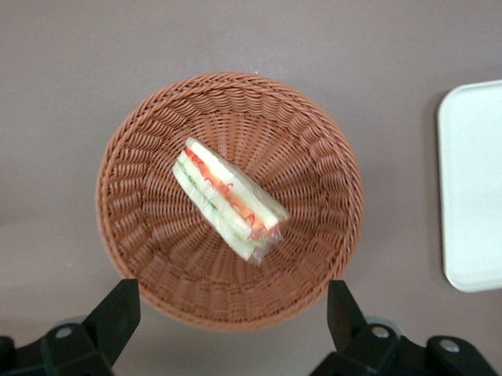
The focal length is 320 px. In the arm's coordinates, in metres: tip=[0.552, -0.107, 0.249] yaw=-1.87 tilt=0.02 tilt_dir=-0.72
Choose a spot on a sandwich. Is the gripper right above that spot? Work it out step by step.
Sandwich: pixel (229, 198)
Spot straight below the gripper: (244, 221)
Offset right in the image ≈ -0.015 m
Offset up in the image ≈ 0.017 m
Image right, in the arm's axes = (cos(yaw), sin(yaw)) = (cos(-1.87), sin(-1.87)) = (-0.295, -0.956)
Image up, in the arm's axes = (-sin(yaw), cos(yaw)) = (0.956, -0.295)
Move = offset right × image right + offset up × image up = -0.015 × (-0.295, -0.956) + 0.017 × (0.956, -0.295) = (0.021, 0.009) m
New position = tip + move = (0.552, -0.107) + (0.021, 0.009) = (0.573, -0.098) m
Length of the move = √(0.021² + 0.009²) = 0.023 m
Lined up (within 0.02 m)? 0.023 ≥ 0.02, so no
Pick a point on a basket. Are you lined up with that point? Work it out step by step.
Basket: pixel (151, 228)
Spot straight below the gripper: (244, 221)
Offset right in the image ≈ -0.120 m
Offset up in the image ≈ -0.037 m
Image right, in the arm's axes = (cos(yaw), sin(yaw)) = (cos(-1.87), sin(-1.87)) = (-0.295, -0.956)
Image up, in the arm's axes = (-sin(yaw), cos(yaw)) = (0.956, -0.295)
Move = offset right × image right + offset up × image up = -0.120 × (-0.295, -0.956) + (-0.037) × (0.956, -0.295) = (0.000, 0.126) m
New position = tip + move = (0.552, -0.107) + (0.000, 0.126) = (0.552, 0.019) m
Length of the move = √(0.000² + 0.126²) = 0.126 m
Lined up (within 0.02 m)? 0.126 ≥ 0.02, so no
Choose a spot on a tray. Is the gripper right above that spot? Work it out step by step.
Tray: pixel (485, 195)
Spot straight below the gripper: (244, 221)
Offset right in the image ≈ 0.305 m
Offset up in the image ≈ -0.004 m
Image right, in the arm's axes = (cos(yaw), sin(yaw)) = (cos(-1.87), sin(-1.87)) = (-0.295, -0.956)
Image up, in the arm's axes = (-sin(yaw), cos(yaw)) = (0.956, -0.295)
Move = offset right × image right + offset up × image up = 0.305 × (-0.295, -0.956) + (-0.004) × (0.956, -0.295) = (-0.094, -0.290) m
New position = tip + move = (0.552, -0.107) + (-0.094, -0.290) = (0.458, -0.397) m
Length of the move = √((-0.094)² + (-0.290)²) = 0.305 m
Lined up (within 0.02 m)? 0.305 ≥ 0.02, so no
